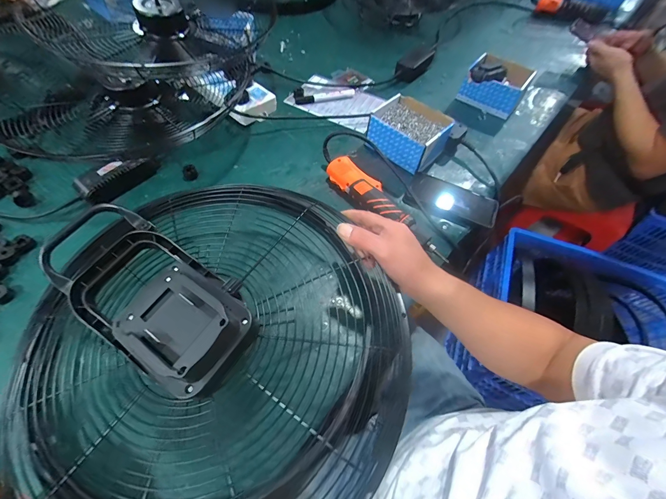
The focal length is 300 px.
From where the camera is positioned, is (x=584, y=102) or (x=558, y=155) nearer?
(x=558, y=155)

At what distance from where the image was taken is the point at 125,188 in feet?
1.781

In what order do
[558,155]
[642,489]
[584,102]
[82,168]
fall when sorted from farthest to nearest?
1. [584,102]
2. [558,155]
3. [82,168]
4. [642,489]

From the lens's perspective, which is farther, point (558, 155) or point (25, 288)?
point (558, 155)

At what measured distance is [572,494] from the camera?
18.6 cm

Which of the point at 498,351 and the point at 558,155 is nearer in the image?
the point at 498,351

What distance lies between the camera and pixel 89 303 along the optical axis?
0.293 m

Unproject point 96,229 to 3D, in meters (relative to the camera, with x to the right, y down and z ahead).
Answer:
(-0.406, -0.035, 0.509)

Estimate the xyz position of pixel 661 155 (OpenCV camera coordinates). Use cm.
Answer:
(74.5, -21.3, 67.4)

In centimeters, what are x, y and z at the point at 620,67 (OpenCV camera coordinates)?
(69.3, -44.0, 71.5)

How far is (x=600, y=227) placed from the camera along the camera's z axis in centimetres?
96.1

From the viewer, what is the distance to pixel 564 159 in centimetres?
87.7

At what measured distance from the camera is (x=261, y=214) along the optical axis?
38.3cm

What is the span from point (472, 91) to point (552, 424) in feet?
2.335

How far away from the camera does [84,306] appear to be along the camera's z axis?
0.293 meters

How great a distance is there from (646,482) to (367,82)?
2.674 ft

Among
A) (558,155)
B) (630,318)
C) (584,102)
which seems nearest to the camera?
(558,155)

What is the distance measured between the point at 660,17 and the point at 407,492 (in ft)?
8.682

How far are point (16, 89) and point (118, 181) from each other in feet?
1.066

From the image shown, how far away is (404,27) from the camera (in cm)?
88.0

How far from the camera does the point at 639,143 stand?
2.402 ft

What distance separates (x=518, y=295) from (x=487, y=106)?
0.510 m

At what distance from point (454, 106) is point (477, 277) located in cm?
63.9
